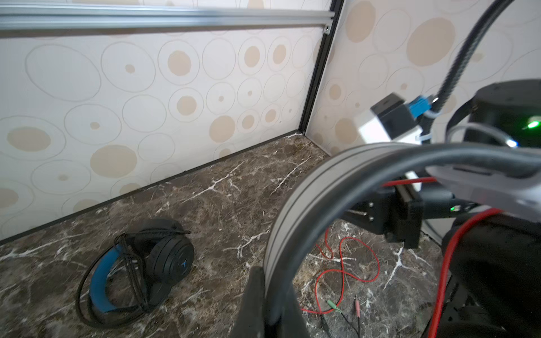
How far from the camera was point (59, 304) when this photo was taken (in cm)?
39.0

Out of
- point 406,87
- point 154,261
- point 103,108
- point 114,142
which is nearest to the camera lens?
point 154,261

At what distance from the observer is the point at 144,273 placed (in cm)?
38.4

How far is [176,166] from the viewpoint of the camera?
2.201 ft

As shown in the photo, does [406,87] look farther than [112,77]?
Yes

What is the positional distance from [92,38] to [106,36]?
23mm

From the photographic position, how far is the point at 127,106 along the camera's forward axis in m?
0.478

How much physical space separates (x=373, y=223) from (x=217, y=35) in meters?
0.545

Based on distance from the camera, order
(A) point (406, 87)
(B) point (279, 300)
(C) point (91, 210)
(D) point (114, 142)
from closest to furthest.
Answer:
(B) point (279, 300) < (D) point (114, 142) < (C) point (91, 210) < (A) point (406, 87)

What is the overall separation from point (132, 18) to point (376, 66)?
676 mm

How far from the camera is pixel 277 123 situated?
86.0 cm

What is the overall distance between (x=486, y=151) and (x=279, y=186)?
616 millimetres

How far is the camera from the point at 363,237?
578 mm

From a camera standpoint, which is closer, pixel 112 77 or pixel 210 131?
pixel 112 77

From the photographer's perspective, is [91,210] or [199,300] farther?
[91,210]

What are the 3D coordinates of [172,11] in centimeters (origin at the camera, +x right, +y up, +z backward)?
(-20.2, 30.8, -39.7)

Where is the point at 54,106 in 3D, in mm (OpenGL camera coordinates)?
(-449, 122, -398)

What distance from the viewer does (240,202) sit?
23.94 inches

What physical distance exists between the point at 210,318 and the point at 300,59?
795 millimetres

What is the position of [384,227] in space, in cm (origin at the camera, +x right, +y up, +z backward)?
(13.9, -6.6, -22.6)

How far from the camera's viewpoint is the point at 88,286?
0.416 meters

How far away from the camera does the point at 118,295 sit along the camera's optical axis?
411mm

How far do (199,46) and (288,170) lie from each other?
1.521ft
